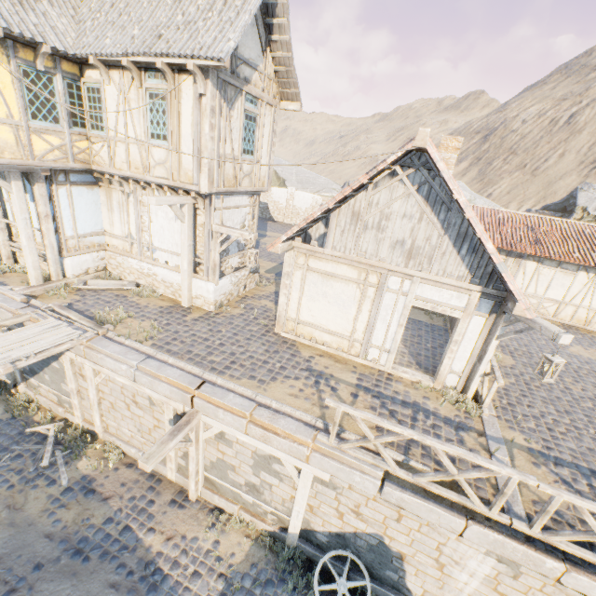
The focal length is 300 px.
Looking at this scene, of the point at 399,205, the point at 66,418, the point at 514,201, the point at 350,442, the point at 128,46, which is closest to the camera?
the point at 350,442

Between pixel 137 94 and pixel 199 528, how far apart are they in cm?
1163

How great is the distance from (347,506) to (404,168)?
7.43 meters

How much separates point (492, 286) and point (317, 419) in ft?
16.6

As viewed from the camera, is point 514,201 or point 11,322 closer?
point 11,322

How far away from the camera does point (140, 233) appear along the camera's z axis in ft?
35.5

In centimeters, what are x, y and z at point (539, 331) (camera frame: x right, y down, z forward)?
(493, 67, 607)

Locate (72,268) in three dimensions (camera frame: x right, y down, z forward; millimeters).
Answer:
(-8034, -1044, 10602)

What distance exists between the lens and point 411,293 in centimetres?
771

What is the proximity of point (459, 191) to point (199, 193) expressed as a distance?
23.2 feet

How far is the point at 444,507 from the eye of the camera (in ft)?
17.2

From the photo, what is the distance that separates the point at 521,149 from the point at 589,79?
2345cm

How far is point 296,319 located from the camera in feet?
30.6

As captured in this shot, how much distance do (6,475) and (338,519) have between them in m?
8.57

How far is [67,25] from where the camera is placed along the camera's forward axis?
8.47 meters

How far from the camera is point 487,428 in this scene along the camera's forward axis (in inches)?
280

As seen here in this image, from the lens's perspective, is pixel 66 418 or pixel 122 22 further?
pixel 66 418

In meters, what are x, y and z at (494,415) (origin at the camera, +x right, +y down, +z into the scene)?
(4.97, 2.99, 7.56)

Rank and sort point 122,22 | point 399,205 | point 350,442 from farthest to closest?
point 122,22
point 399,205
point 350,442

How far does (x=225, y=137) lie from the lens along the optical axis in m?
8.70

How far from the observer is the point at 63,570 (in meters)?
6.24

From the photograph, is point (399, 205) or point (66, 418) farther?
point (66, 418)

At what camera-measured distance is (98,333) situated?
27.0 ft
